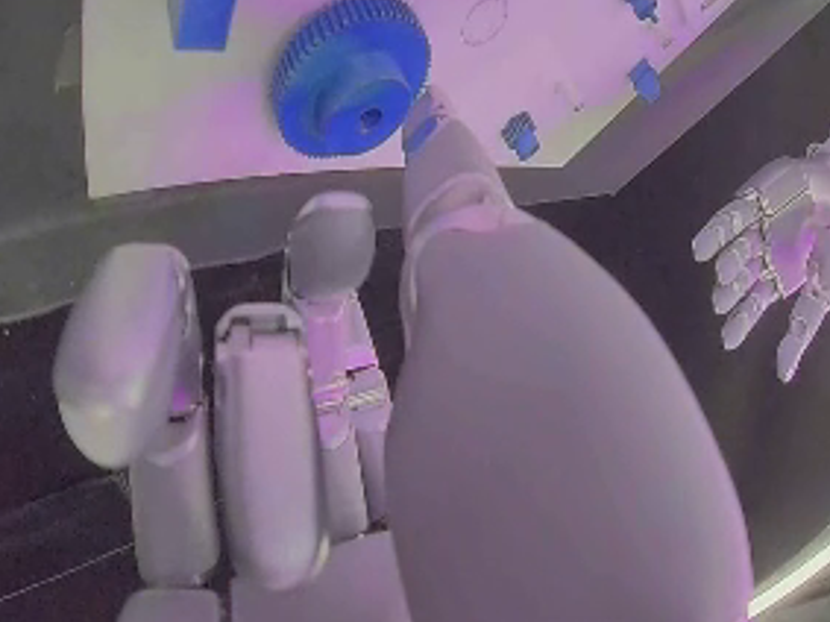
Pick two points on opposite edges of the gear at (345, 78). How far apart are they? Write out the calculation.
Real size ≈ 5.7 cm
Endpoints: (297, 152), (398, 0)
Size in pixels = √((398 − 297)² + (152 − 0)²) = 182 px
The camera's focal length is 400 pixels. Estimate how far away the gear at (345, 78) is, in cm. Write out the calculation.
Depth = focal length × real size ÷ size in pixels = 400 × 5.7 ÷ 182 = 12.5 cm
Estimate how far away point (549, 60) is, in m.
0.210
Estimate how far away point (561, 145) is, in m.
0.346
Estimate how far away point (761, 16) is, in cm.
30.7
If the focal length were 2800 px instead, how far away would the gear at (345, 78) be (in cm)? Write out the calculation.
Depth = focal length × real size ÷ size in pixels = 2800 × 5.7 ÷ 182 = 87.7 cm
